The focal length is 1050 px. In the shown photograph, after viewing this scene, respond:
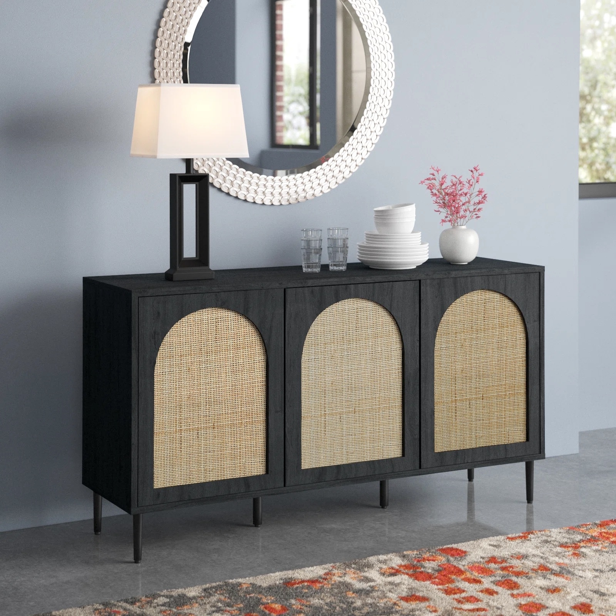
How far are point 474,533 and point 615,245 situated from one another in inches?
79.9

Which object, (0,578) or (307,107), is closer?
(0,578)

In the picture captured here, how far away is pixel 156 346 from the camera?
3.06 metres

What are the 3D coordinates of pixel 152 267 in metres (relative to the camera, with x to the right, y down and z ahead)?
(-0.53, -0.14, 3.56)

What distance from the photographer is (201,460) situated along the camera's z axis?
318cm

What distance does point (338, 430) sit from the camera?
3377 millimetres

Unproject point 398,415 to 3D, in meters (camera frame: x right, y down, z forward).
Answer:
(0.30, 0.36, 3.47)

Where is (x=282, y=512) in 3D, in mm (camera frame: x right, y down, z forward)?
(-87, 706, 3613)

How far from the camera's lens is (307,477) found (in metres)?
3.34

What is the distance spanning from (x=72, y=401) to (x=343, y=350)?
92 cm

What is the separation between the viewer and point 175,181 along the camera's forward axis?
10.6ft

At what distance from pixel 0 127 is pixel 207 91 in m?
0.67

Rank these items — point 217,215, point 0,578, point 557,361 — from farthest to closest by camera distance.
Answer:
point 557,361 → point 217,215 → point 0,578

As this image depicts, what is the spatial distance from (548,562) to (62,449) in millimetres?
1598

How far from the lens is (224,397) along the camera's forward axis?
3.19 metres

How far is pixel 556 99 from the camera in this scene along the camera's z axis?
14.1 feet

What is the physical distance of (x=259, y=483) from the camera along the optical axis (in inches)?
129

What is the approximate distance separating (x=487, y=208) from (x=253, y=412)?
1.47 m

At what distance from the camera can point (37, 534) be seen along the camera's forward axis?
3383 millimetres

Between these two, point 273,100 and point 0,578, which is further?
point 273,100

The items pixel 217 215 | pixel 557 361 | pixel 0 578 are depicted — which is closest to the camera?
pixel 0 578

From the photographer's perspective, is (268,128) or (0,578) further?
(268,128)

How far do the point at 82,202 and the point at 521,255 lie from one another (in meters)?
1.82
